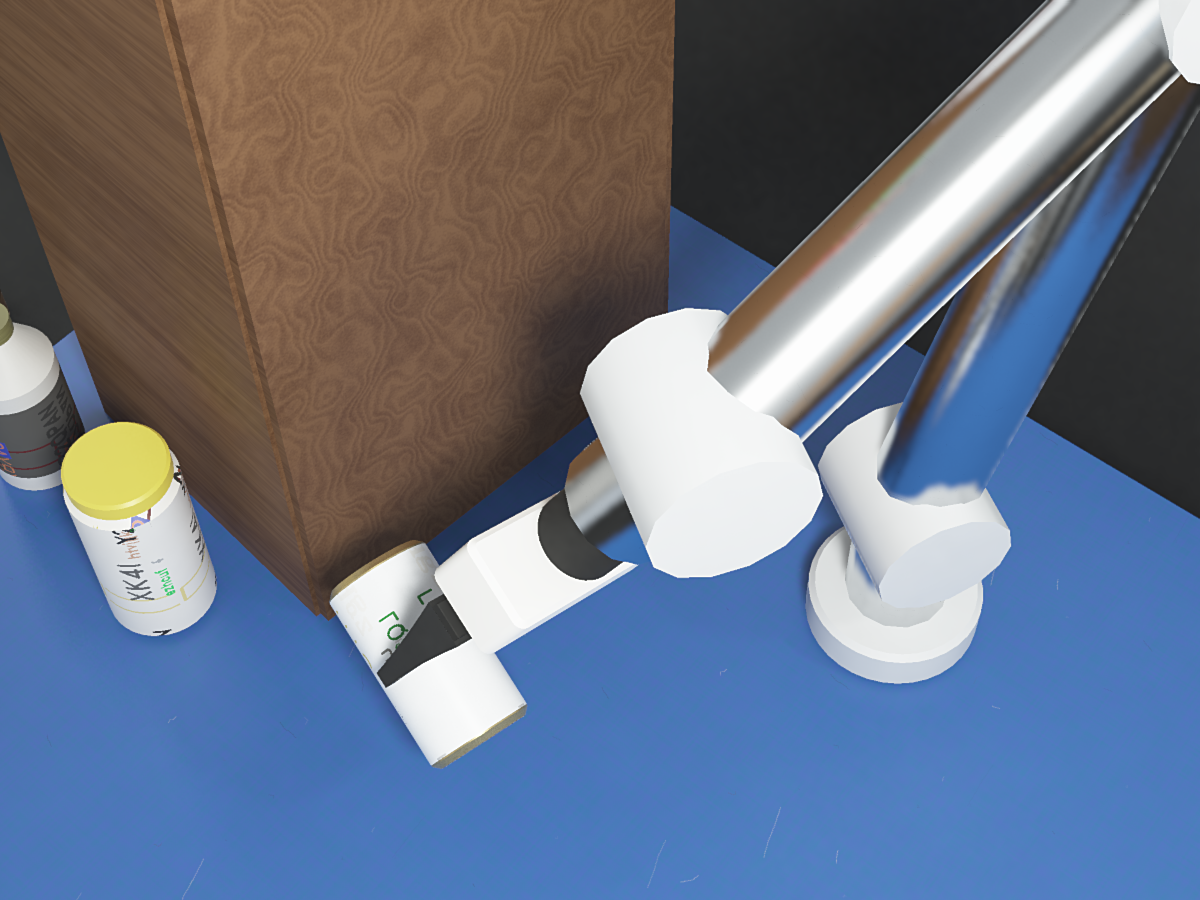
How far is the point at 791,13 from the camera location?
157.7cm

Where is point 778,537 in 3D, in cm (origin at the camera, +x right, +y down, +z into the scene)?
(8.4, 4.1, 89.8)

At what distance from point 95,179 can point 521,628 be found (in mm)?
362

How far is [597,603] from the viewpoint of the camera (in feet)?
4.202

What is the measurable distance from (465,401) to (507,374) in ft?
0.121

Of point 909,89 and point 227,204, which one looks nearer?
point 227,204

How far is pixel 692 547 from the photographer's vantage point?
2.884ft

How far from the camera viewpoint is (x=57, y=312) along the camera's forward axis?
247.9 cm

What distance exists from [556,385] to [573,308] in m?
0.069

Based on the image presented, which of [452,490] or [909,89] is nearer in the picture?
[452,490]

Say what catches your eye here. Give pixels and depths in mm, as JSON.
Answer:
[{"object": "jar", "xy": [139, 528], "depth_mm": 1165}]

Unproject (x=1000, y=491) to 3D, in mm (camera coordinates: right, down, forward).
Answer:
(280, 29, 1330)

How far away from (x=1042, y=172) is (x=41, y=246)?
1.949m

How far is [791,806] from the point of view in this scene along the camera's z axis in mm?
1192

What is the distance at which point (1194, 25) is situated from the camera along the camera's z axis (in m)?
0.827

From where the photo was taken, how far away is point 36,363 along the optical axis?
1.265 metres

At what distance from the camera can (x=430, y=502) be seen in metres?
1.280

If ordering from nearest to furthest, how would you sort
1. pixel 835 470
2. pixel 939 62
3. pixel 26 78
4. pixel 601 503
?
1. pixel 601 503
2. pixel 26 78
3. pixel 835 470
4. pixel 939 62
